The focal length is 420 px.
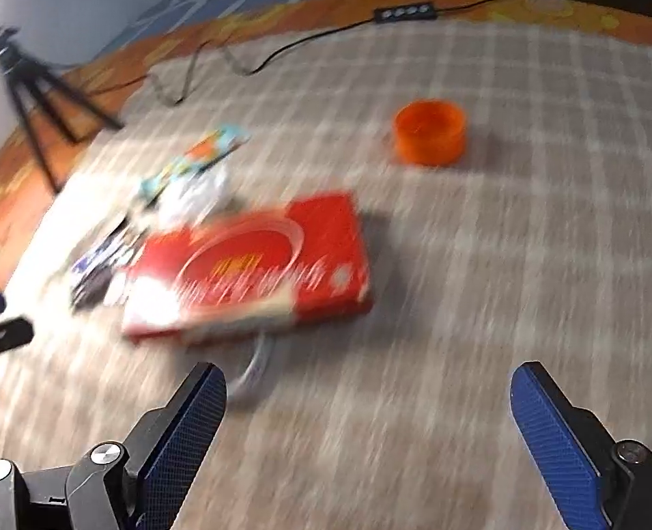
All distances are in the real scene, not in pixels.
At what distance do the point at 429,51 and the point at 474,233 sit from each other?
0.684 ft

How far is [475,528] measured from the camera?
14.8 centimetres

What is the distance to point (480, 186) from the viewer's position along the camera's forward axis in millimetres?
243

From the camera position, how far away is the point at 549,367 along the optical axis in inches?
6.92

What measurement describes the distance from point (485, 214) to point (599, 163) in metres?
0.09

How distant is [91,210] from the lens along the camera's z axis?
358 mm

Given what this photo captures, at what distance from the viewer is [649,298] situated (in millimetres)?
175

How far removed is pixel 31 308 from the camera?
0.31m

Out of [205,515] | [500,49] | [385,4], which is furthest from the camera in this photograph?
[385,4]

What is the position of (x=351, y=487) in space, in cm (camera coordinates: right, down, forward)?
(1.0, 10.2, 17.4)

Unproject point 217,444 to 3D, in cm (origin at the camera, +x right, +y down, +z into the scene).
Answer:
(-5.9, 9.4, 20.3)

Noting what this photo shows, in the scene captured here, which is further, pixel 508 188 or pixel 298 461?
pixel 508 188

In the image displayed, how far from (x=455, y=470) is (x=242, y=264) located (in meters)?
0.15

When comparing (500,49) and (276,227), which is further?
(500,49)

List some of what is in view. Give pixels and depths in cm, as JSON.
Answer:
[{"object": "orange cup", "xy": [431, 132], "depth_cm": 26.6}, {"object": "red carton", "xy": [254, 264], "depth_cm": 22.1}]

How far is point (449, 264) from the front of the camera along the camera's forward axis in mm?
221

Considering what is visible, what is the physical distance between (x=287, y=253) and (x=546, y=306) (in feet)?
0.45

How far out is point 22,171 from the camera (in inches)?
20.74
